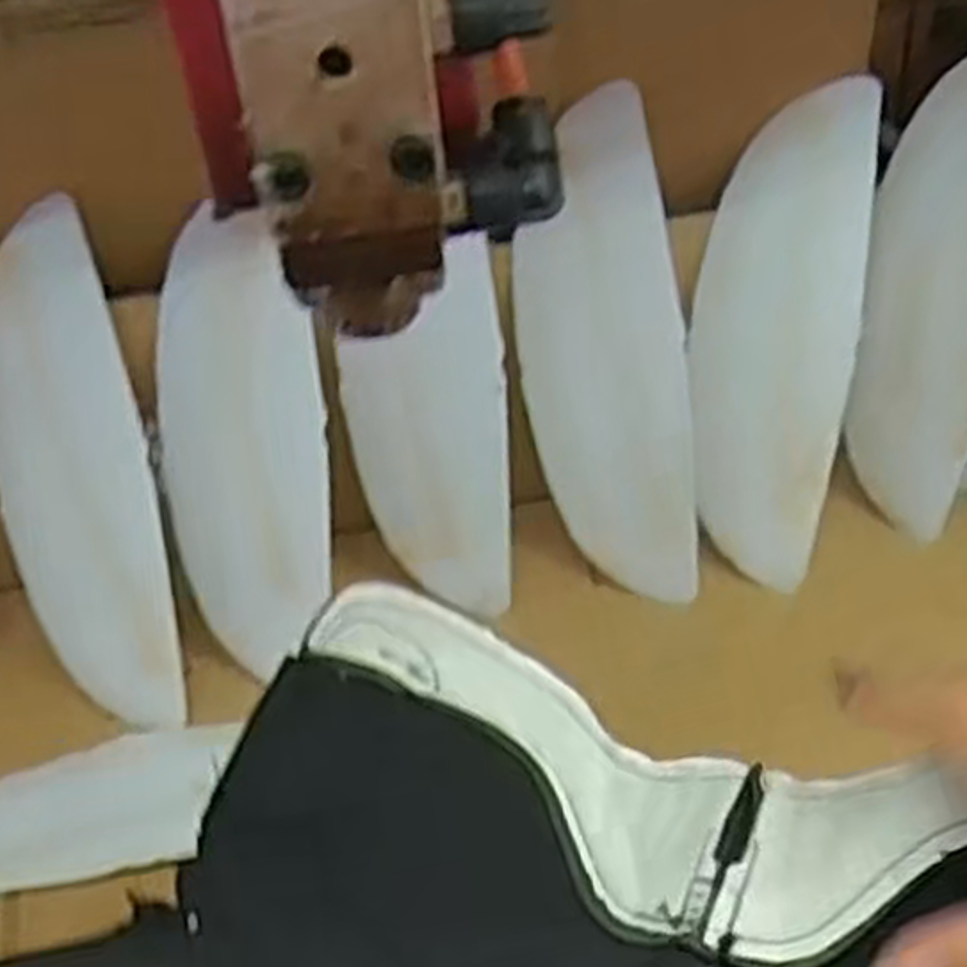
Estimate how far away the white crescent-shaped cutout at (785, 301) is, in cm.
62.1
